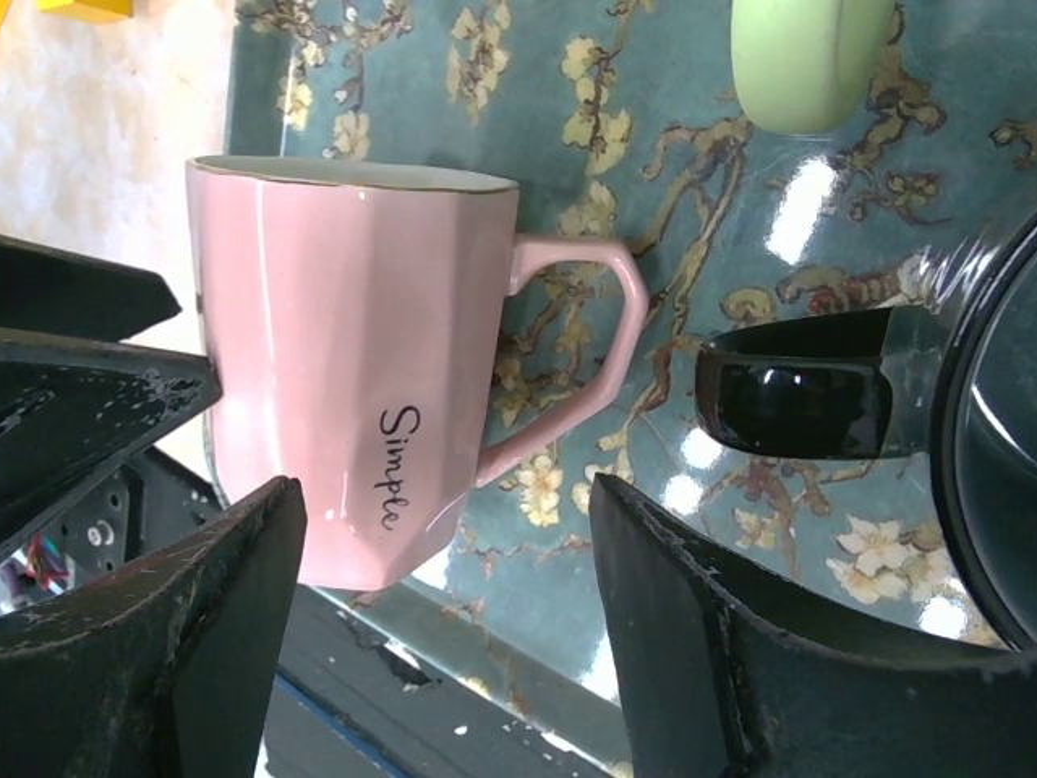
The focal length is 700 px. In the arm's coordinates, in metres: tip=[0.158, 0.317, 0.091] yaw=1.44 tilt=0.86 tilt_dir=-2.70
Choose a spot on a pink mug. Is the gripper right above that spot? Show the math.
Pink mug: at (362, 258)
Where the gripper would land: (562, 435)
Error right in the picture ≈ -0.019 m
Error up in the picture ≈ 0.048 m
Picture right, in the arm's axes = (cos(yaw), sin(yaw)) = (cos(1.44), sin(1.44)) = (0.130, 0.991)
Picture up, in the arm's axes = (-sin(yaw), cos(yaw)) = (-0.991, 0.130)
Move = error right · picture right + error up · picture up = -0.019 · (0.130, 0.991) + 0.048 · (-0.991, 0.130) = (-0.050, -0.013) m
Target = tip + move = (0.158, 0.317) + (-0.050, -0.013) = (0.108, 0.304) m
Length of the move = √((-0.050)² + (-0.013)²) = 0.052 m
Lined up (within 0.02 m)? 0.052 ≥ 0.02, so no
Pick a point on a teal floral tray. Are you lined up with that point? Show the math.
Teal floral tray: at (563, 96)
Where the gripper would land: (562, 435)
Error right in the picture ≈ -0.006 m
Error up in the picture ≈ 0.093 m
Picture right, in the arm's axes = (cos(yaw), sin(yaw)) = (cos(1.44), sin(1.44)) = (0.130, 0.991)
Picture up, in the arm's axes = (-sin(yaw), cos(yaw)) = (-0.991, 0.130)
Move = error right · picture right + error up · picture up = -0.006 · (0.130, 0.991) + 0.093 · (-0.991, 0.130) = (-0.093, 0.006) m
Target = tip + move = (0.158, 0.317) + (-0.093, 0.006) = (0.065, 0.323) m
Length of the move = √((-0.093)² + 0.006²) = 0.093 m
Lined up (within 0.02 m)? 0.093 ≥ 0.02, so no
